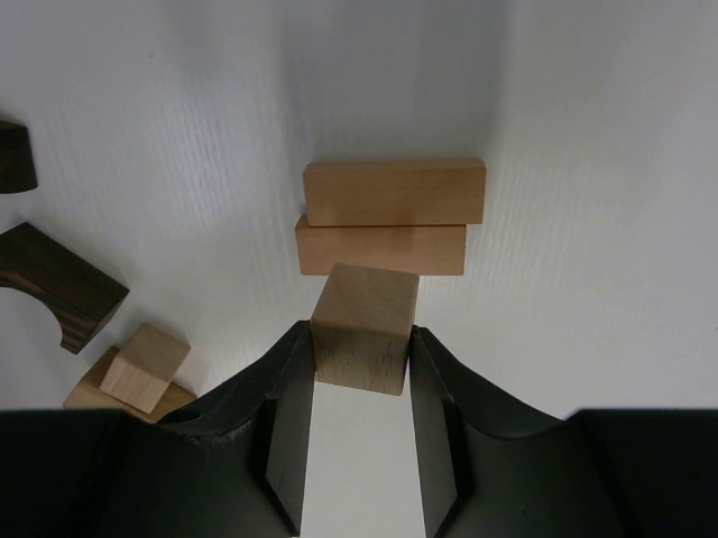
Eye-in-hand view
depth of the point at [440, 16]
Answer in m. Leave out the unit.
0.161
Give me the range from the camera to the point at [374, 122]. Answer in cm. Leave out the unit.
18.2
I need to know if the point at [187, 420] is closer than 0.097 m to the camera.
Yep
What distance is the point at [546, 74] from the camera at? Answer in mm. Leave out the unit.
168
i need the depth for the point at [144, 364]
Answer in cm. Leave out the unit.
22.7
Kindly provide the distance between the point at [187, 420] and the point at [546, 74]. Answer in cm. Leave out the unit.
17.1
